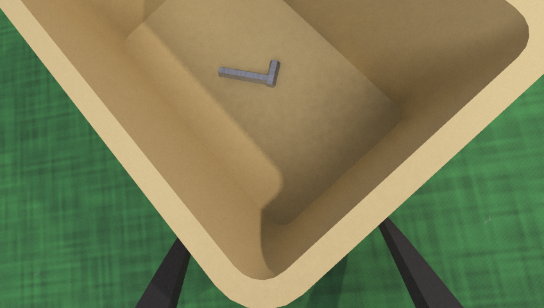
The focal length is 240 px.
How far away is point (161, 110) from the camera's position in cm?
13.0

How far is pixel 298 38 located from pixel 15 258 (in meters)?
0.24

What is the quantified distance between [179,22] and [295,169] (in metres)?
0.13

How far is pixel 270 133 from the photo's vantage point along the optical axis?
15.2 centimetres

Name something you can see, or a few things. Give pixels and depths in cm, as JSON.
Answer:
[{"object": "bin", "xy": [292, 131], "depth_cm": 15.1}, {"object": "hex key", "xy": [253, 76], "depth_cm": 15.2}]

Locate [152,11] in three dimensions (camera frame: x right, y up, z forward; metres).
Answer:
(-0.086, 0.102, 0.171)

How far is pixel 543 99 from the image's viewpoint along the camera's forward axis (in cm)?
14.0

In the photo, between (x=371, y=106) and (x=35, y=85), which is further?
(x=35, y=85)

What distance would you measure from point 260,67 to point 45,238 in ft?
0.61

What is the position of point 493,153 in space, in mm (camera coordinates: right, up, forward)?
(129, 0, 139)

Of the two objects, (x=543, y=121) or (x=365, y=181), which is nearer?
(x=365, y=181)

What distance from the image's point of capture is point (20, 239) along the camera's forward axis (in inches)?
6.57

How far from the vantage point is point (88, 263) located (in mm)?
159

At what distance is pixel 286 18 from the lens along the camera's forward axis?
16.0cm

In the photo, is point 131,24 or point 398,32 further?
point 131,24

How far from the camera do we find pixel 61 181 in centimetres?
16.8

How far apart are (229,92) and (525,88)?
13.7cm

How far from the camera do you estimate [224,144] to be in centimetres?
15.5
